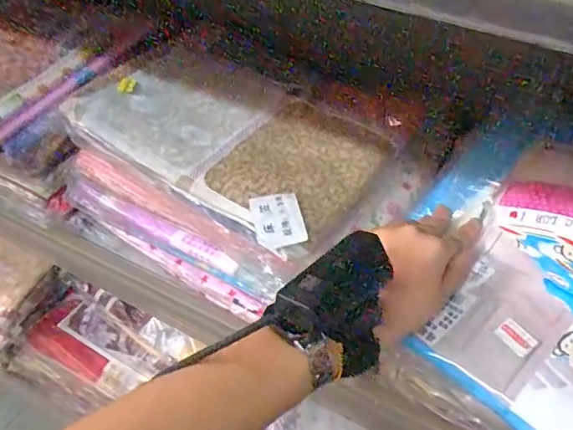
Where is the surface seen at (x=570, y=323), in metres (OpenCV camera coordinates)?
(0.184, 0.070, 0.317)

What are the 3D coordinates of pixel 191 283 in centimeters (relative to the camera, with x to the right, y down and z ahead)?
(-10.0, 7.2, 51.6)

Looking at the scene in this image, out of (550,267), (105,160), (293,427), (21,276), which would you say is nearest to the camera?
(550,267)

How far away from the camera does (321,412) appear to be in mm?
534

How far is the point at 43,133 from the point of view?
50.6 centimetres

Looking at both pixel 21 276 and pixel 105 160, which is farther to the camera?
pixel 21 276

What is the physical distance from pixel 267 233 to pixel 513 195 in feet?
0.653

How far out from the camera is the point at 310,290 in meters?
0.279

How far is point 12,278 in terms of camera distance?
0.648m

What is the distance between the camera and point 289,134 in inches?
18.63

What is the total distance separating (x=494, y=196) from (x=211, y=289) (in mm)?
285

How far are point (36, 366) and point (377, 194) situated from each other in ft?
1.645

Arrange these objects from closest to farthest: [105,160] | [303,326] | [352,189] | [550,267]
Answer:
[303,326] < [550,267] < [352,189] < [105,160]

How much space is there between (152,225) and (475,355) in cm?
32.4

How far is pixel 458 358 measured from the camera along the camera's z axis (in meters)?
0.326

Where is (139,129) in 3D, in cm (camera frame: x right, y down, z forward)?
(-14.5, -8.4, 48.1)

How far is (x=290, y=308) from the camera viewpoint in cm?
27.6

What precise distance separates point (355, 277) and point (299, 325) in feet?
0.140

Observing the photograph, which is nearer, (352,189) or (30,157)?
(352,189)

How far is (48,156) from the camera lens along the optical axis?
20.66 inches

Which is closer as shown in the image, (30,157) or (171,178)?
(171,178)

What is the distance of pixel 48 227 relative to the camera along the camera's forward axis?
0.580m

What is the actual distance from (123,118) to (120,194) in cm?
7.7
